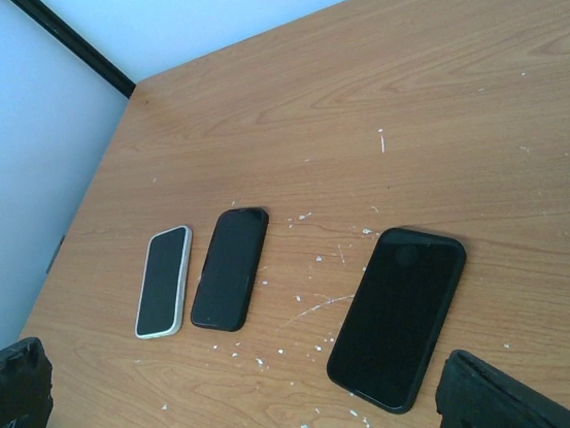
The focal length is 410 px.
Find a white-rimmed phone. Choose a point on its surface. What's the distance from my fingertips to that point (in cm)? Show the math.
Where the fingertips would meet: at (247, 359), depth ≈ 9.6 cm
White-rimmed phone: at (166, 262), depth ≈ 54.8 cm
Ahead = object depth - fingertip depth = 54.8 - 9.6 = 45.2 cm
Right of the fingertips ≈ -10.2 cm
Down from the fingertips ≈ 2.2 cm
Total distance = sqrt(ahead^2 + right^2 + down^2) = sqrt(45.2^2 + (-10.2)^2 + 2.2^2) = 46.4 cm
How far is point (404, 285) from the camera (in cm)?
34.5
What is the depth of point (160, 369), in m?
0.485
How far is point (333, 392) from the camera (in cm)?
35.1
